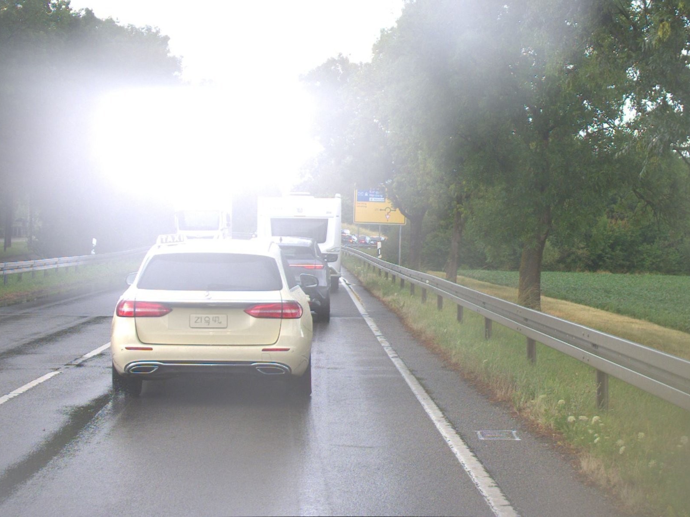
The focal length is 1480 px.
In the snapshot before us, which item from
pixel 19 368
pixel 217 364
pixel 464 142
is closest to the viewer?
pixel 217 364

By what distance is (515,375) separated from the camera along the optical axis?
48.4 ft

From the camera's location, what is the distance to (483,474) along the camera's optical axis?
940 cm

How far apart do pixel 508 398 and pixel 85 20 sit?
53480mm

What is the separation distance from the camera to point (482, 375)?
15.8 meters

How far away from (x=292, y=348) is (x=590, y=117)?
21.3 metres

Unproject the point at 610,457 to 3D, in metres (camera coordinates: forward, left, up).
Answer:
(9.52, -1.71, -1.27)

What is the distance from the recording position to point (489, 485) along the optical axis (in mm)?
8933

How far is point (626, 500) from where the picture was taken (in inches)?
331

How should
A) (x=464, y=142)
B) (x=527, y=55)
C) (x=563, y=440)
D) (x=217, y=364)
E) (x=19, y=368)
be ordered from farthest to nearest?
(x=464, y=142), (x=527, y=55), (x=19, y=368), (x=217, y=364), (x=563, y=440)

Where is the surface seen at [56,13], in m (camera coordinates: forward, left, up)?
(55.55, 10.87, 9.19)

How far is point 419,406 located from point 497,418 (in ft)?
3.71

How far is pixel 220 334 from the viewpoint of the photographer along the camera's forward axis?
1265 cm

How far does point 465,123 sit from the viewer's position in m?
34.4

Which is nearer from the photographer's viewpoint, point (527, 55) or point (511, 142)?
point (527, 55)

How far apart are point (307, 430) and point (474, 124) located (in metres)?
24.8

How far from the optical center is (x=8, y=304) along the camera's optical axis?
111 ft

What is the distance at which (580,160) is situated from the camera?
109 ft

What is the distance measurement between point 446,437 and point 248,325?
2423 mm

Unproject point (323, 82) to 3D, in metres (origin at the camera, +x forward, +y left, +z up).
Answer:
(75.62, 1.09, 8.98)

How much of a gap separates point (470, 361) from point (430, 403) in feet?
13.2

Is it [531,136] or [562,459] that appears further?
[531,136]

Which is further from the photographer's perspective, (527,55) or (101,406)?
(527,55)
